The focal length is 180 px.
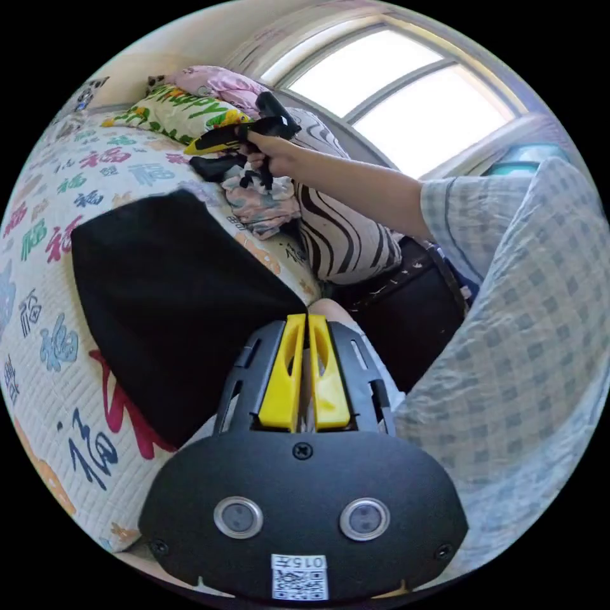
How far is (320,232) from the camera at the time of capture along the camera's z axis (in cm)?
52.3

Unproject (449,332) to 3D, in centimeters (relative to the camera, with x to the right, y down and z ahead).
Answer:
(46.1, 7.2, 47.3)

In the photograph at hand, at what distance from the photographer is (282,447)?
0.153ft

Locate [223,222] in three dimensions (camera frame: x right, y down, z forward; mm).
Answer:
(-247, -255, 448)

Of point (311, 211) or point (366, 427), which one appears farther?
point (311, 211)

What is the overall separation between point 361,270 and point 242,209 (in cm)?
42.3

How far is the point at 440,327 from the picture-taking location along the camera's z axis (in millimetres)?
482

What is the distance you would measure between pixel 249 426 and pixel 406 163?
4.847ft

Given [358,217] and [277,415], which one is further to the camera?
[358,217]

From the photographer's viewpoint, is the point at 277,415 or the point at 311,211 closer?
the point at 277,415

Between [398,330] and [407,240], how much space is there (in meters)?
0.428

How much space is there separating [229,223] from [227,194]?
148 mm

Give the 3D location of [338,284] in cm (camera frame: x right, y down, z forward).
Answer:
(9.8, -8.3, 57.2)

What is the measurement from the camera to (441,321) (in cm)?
47.9

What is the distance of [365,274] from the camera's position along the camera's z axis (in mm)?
547

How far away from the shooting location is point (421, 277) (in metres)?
0.482

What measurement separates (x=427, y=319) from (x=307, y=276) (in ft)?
1.361

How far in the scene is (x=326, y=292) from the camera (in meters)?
0.611

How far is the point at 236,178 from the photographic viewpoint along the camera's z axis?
500mm

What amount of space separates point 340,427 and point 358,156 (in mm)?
1230

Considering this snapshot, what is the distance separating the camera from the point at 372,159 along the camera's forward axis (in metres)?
0.804
